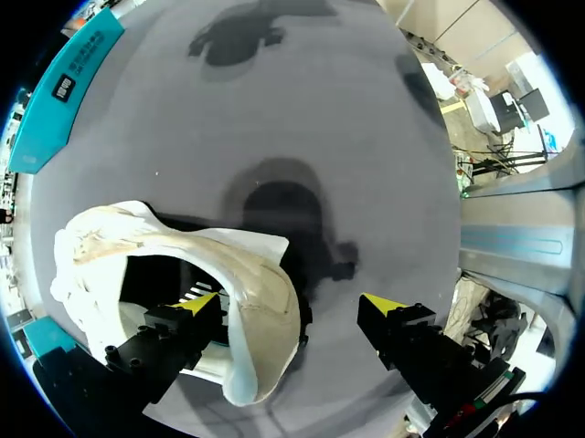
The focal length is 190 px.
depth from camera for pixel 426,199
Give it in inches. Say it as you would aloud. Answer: Seven inches
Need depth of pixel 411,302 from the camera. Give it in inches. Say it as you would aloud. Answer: Seven inches
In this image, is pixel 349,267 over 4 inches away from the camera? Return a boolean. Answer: True
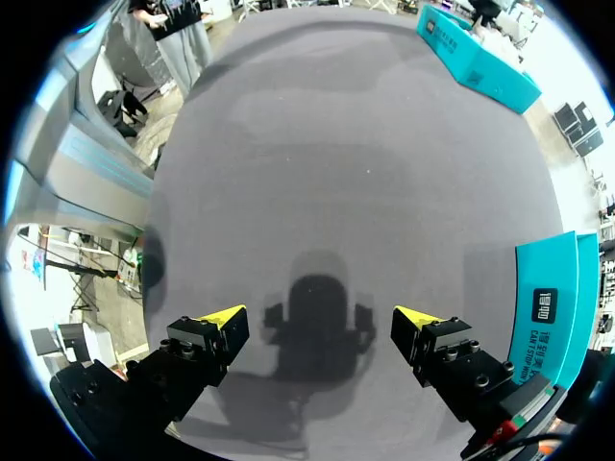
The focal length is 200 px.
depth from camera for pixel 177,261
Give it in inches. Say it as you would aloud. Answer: Nine inches
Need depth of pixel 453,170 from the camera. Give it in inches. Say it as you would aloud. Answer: Ten inches
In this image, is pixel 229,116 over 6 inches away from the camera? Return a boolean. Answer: True
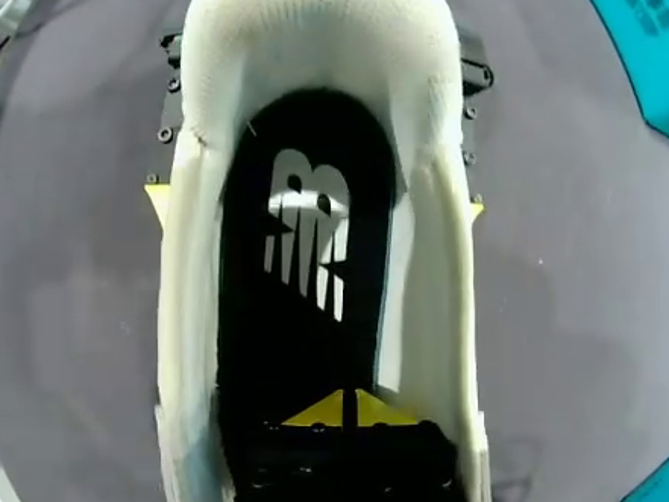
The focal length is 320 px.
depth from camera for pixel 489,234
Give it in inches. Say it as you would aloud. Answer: Six inches
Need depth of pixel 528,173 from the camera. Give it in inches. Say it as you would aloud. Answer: Six inches
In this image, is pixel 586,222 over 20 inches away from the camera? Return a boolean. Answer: False
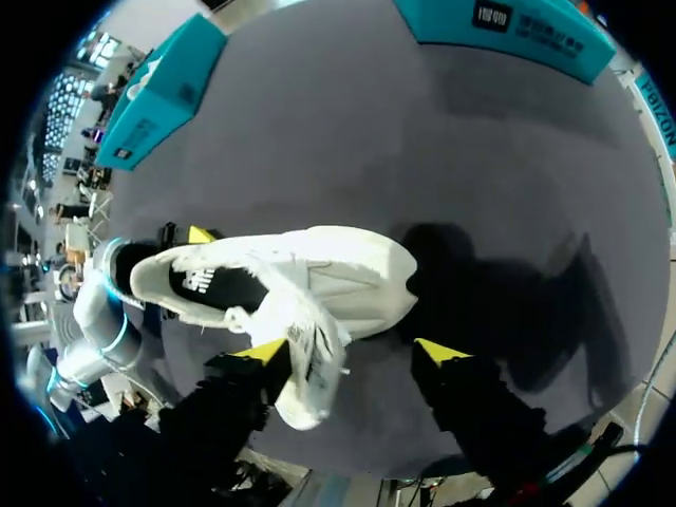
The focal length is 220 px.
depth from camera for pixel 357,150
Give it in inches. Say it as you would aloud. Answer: Eight inches
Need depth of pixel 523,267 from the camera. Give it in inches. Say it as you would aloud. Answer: Seven inches
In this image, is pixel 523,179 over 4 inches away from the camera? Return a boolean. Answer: True
